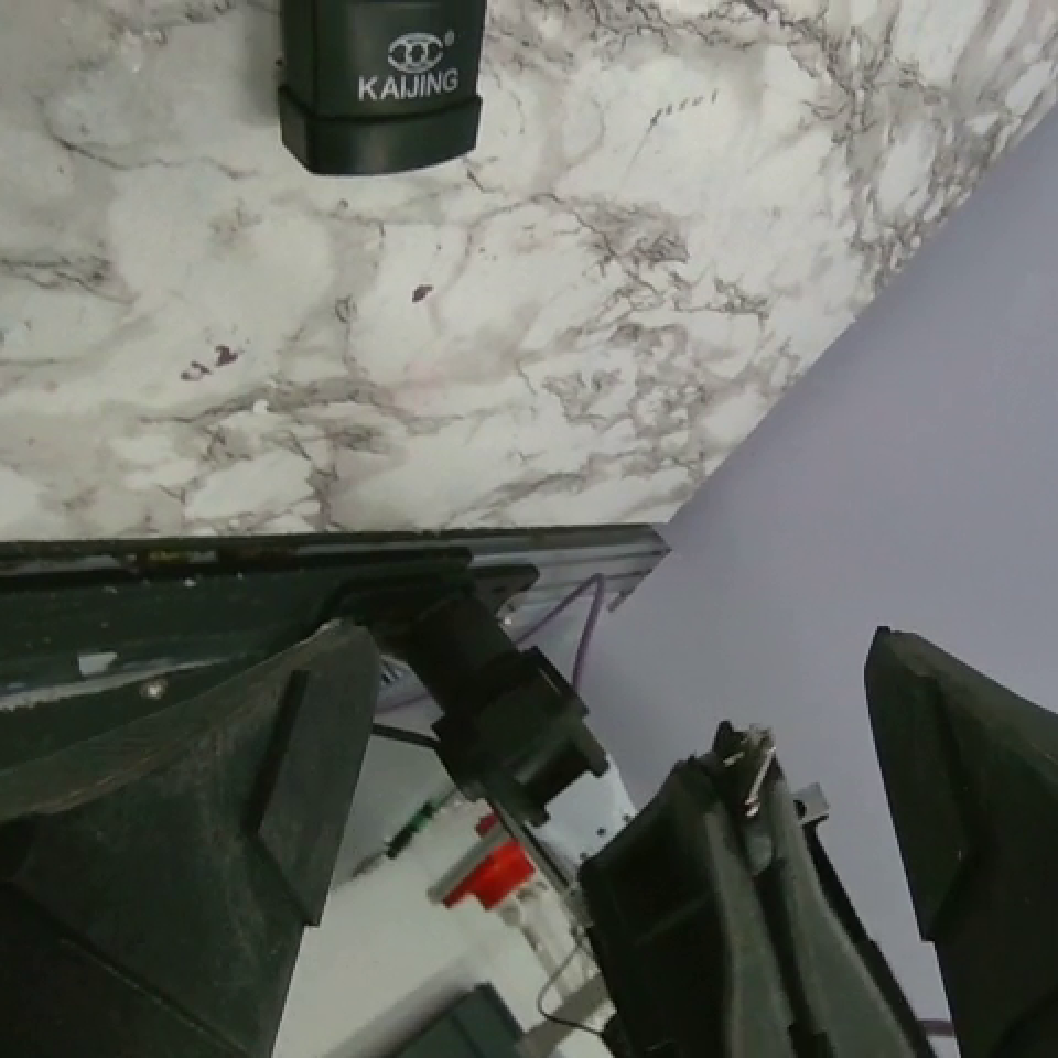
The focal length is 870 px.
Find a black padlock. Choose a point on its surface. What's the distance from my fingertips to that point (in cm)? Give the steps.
Where the fingertips would meet: at (620, 649), depth: about 14.9 cm
Black padlock: at (380, 98), depth: about 23.4 cm
Forward = object depth - fingertip depth = 23.4 - 14.9 = 8.5 cm
Right of the fingertips: about -7.0 cm
Down from the fingertips: about -13.9 cm
Straight-line distance = sqrt(forward^2 + right^2 + down^2) = sqrt(8.5^2 + (-7.0)^2 + (-13.9)^2) = 17.7 cm
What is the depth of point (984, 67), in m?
0.527
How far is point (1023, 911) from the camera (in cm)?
8.9
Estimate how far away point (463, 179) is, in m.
0.315
